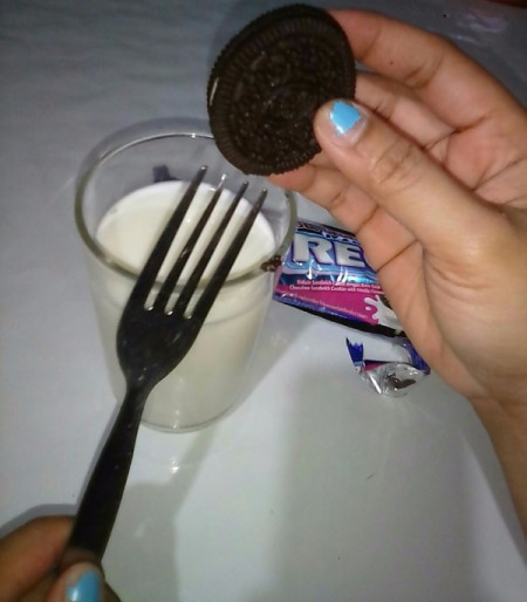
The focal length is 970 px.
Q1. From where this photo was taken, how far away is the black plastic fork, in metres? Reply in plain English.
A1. Depth: 0.267 meters.

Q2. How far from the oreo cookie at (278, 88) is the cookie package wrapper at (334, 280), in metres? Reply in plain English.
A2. Best guess: 0.097 meters.

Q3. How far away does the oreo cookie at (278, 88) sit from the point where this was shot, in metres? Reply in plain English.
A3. It's roughly 0.255 meters from the lens.

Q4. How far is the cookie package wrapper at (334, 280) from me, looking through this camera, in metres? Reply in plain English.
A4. Looks like 0.336 meters.

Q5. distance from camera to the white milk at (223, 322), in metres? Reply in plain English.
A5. Close to 0.271 meters.

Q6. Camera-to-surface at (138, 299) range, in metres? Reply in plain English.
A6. Depth: 0.262 meters.

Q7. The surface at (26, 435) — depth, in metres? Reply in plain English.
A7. Somewhere near 0.298 meters.

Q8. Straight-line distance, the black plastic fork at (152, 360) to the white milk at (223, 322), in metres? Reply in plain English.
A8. I'd say 0.022 meters.

